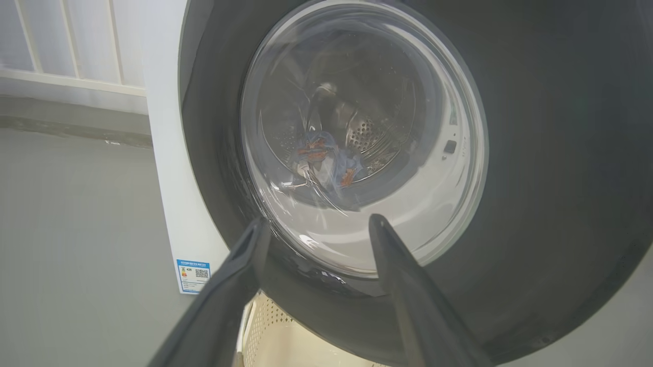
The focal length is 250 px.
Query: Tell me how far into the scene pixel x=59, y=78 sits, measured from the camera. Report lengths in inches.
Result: around 35.6in
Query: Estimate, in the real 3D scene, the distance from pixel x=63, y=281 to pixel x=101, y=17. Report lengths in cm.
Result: around 86.7cm
